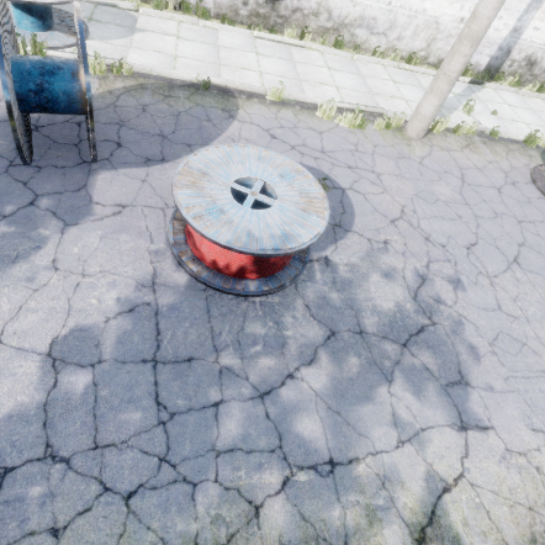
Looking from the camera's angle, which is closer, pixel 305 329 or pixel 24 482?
pixel 24 482

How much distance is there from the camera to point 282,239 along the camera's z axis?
15.5ft

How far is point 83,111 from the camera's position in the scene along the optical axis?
5241 millimetres

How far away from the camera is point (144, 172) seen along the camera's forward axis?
239 inches

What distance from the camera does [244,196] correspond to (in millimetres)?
5555

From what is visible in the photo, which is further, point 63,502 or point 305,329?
point 305,329

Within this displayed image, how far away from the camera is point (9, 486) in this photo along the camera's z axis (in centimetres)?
346

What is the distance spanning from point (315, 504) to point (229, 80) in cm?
774

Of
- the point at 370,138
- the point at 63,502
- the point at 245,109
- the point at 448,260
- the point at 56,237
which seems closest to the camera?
the point at 63,502

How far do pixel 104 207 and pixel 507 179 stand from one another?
8519 millimetres

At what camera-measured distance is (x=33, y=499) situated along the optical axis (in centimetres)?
346

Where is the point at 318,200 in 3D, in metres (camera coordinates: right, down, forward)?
(0.63, -1.00, 5.31)

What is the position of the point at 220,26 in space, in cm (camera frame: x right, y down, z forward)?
(-140, -660, 994)

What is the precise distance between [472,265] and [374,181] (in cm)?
230

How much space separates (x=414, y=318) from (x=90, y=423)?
4209mm

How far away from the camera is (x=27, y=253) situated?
4.74 metres

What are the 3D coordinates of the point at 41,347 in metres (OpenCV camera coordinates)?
(-2.39, 0.75, 4.16)

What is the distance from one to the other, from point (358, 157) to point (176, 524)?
6.71 metres

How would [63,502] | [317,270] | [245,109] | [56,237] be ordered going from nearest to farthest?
[63,502]
[56,237]
[317,270]
[245,109]

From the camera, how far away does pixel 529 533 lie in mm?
4344

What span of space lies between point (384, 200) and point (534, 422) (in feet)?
13.1

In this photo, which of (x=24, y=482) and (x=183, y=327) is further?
(x=183, y=327)

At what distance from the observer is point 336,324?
527 centimetres
